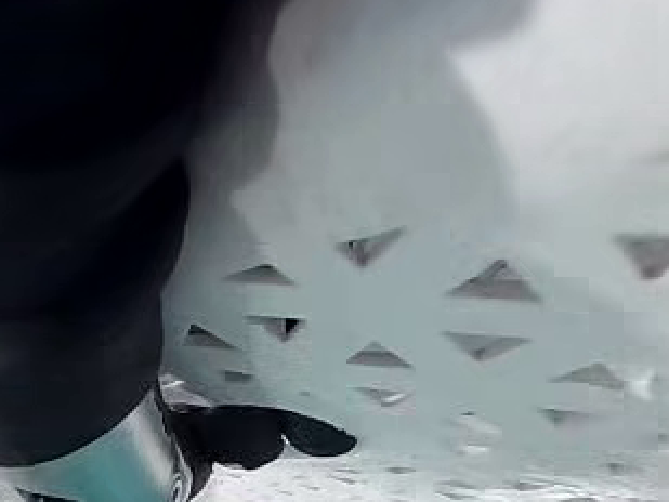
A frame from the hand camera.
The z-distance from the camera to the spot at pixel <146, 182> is 6.3 cm.
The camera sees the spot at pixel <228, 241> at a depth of 7.7 cm.
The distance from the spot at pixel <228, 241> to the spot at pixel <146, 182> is 1.6 cm.
